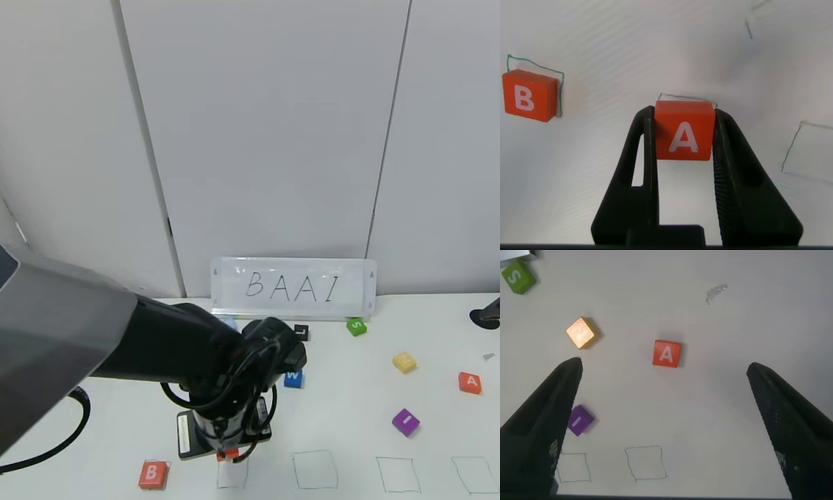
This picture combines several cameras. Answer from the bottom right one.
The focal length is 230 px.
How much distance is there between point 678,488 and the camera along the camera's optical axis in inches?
11.97

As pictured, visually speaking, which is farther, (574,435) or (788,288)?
(574,435)

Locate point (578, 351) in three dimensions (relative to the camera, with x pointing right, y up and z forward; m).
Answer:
(-0.117, 0.031, 0.292)

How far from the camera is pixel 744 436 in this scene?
0.945 feet

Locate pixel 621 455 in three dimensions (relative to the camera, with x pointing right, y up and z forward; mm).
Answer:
(-62, -110, 305)

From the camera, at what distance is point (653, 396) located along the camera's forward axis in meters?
0.291

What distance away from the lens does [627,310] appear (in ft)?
0.919

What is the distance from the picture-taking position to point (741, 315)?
0.889ft

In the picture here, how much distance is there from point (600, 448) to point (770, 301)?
283 mm

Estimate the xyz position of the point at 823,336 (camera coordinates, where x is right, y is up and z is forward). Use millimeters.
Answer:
(175, 42, 267)

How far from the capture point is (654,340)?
0.924ft

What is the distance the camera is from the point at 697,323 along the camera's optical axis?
0.276 metres

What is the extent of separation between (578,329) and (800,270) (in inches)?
10.33

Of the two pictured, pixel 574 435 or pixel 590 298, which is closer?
pixel 590 298

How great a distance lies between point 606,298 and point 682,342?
11.1cm

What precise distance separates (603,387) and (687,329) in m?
0.133

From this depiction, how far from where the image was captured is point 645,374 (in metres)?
0.288

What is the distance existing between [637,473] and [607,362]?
0.157 metres

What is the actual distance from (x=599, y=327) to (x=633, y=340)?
48 millimetres

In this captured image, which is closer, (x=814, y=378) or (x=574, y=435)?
(x=814, y=378)

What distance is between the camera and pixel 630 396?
11.56 inches
